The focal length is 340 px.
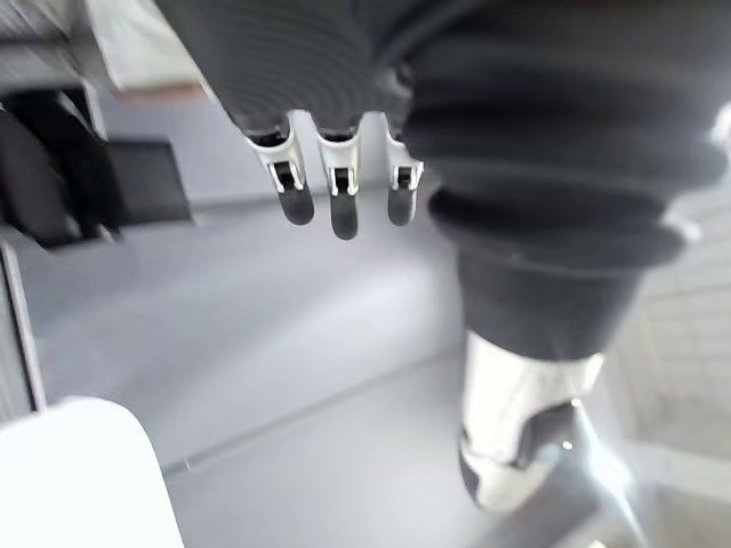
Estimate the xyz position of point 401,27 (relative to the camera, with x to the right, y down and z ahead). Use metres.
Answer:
(0.005, -0.045, 0.061)

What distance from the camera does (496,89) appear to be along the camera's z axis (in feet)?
0.210

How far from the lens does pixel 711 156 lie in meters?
0.085

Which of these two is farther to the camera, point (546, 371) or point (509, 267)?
point (546, 371)

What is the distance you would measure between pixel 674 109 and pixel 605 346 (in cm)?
14.8

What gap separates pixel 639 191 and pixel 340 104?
0.083m

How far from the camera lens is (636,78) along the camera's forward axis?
6.9 centimetres

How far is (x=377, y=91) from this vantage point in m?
0.100

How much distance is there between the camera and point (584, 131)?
0.209 ft

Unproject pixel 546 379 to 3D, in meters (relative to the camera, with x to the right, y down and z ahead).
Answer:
(0.100, 0.055, 0.202)

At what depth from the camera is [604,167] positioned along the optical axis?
6.6cm

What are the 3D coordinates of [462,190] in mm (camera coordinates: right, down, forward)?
(21, -23, 84)

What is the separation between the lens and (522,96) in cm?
6.3

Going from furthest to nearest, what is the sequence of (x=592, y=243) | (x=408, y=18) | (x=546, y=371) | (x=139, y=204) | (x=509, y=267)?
1. (x=139, y=204)
2. (x=546, y=371)
3. (x=509, y=267)
4. (x=592, y=243)
5. (x=408, y=18)

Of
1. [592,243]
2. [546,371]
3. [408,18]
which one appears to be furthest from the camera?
[546,371]

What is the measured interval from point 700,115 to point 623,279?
0.160ft

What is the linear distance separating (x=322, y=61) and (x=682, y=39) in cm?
8.2

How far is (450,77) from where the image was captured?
0.214ft

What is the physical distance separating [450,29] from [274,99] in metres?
0.068

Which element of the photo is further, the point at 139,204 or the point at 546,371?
the point at 139,204

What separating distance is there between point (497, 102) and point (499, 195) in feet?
0.063

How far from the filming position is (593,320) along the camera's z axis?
127mm

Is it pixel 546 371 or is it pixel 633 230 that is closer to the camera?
pixel 633 230
